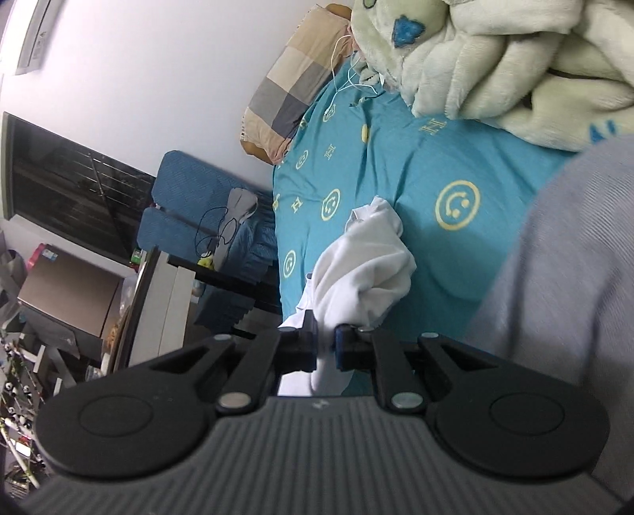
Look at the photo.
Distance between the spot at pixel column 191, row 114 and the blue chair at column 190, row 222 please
Just about 0.64 meters.
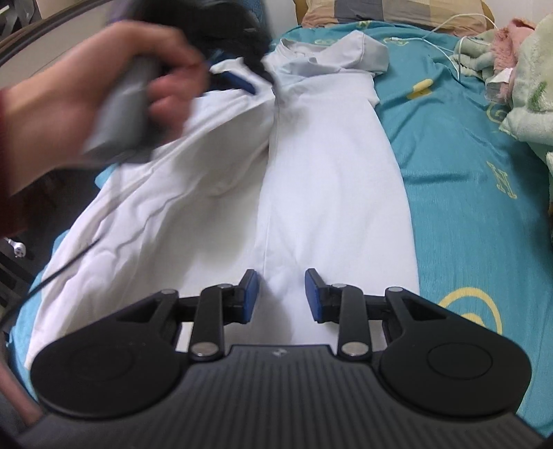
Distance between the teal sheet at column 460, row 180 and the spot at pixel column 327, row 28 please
Just about 0.70 meters.
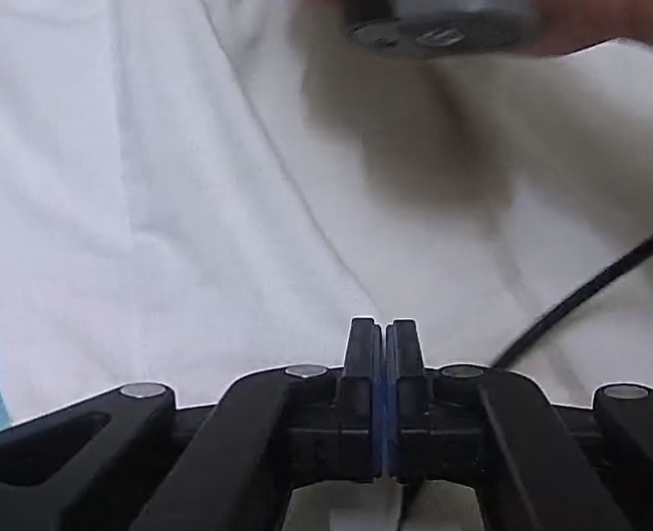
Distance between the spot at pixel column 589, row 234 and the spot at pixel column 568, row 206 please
Just about 0.01 meters.
